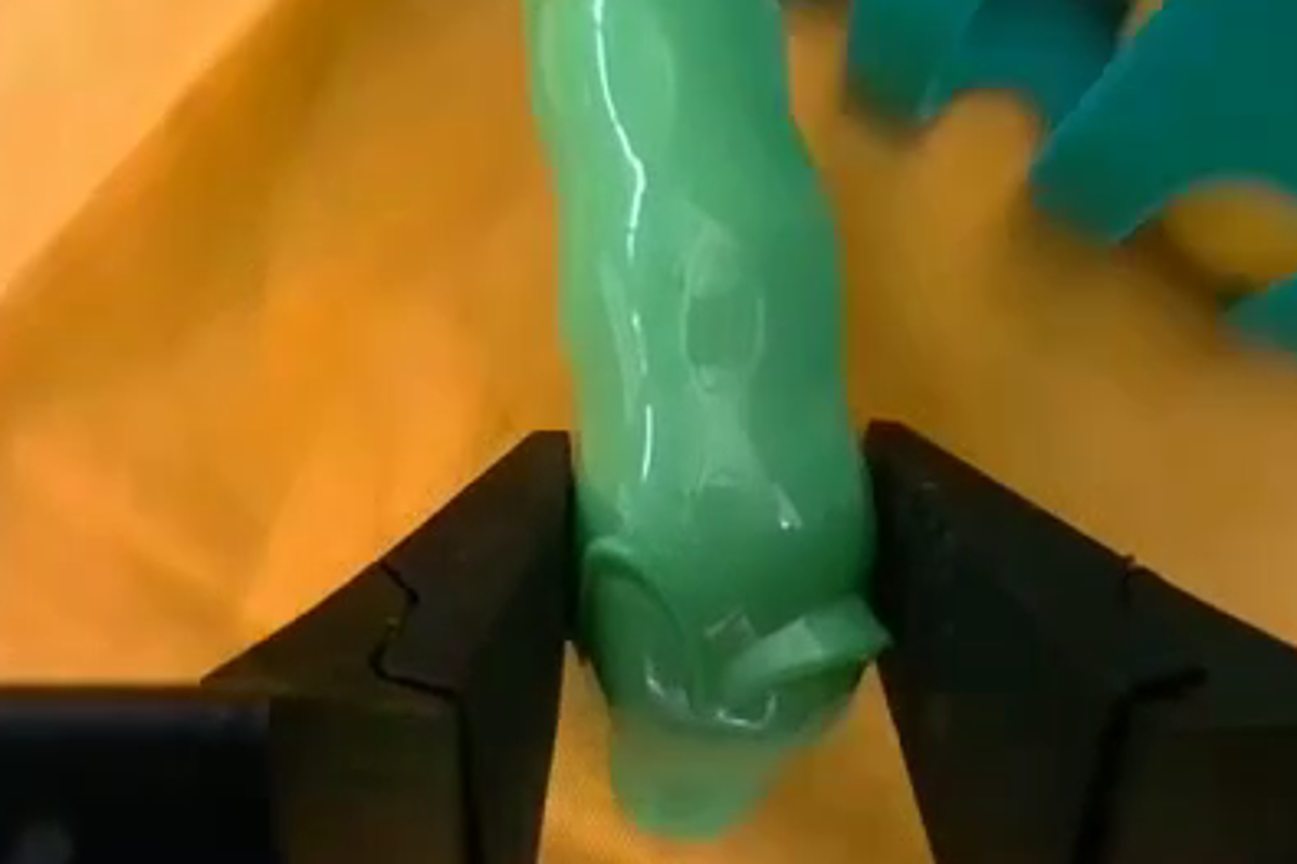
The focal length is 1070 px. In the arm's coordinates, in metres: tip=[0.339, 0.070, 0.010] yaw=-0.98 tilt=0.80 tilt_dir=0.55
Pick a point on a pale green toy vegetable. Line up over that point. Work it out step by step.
Pale green toy vegetable: at (701, 389)
Going straight down, the gripper lands at: (692, 484)
Offset right in the picture: about -0.002 m
Offset up in the picture: about 0.003 m
Picture right, in the arm's axes = (cos(yaw), sin(yaw)) = (cos(-0.98), sin(-0.98)) = (0.557, -0.830)
Picture up, in the arm's axes = (-sin(yaw), cos(yaw)) = (0.830, 0.557)
Move = offset right * picture right + offset up * picture up = -0.002 * (0.557, -0.830) + 0.003 * (0.830, 0.557) = (0.001, 0.003) m
New position = tip + move = (0.339, 0.070) + (0.001, 0.003) = (0.340, 0.073) m
Distance to move = sqrt(0.001^2 + 0.003^2) = 0.003 m
Lined up already (within 0.02 m)? 0.003 < 0.02, so yes
